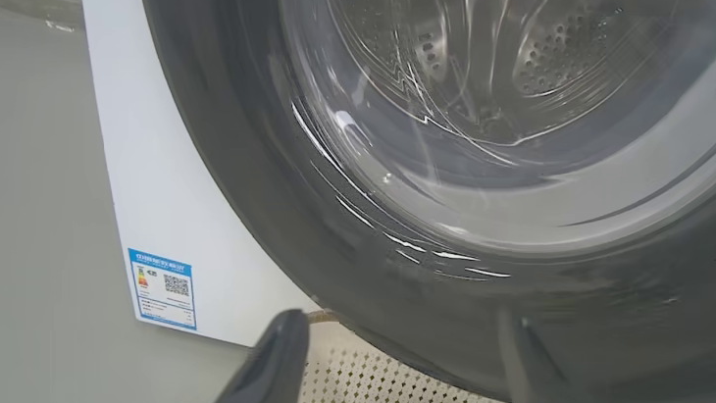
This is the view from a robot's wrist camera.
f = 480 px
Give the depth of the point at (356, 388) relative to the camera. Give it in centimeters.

52.6 cm

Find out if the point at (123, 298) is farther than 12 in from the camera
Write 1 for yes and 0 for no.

1

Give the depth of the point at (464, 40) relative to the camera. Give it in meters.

0.374 m

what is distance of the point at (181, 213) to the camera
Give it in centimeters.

46.9 cm

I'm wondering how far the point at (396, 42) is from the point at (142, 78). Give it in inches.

7.8 in

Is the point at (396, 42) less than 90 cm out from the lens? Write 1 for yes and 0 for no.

1

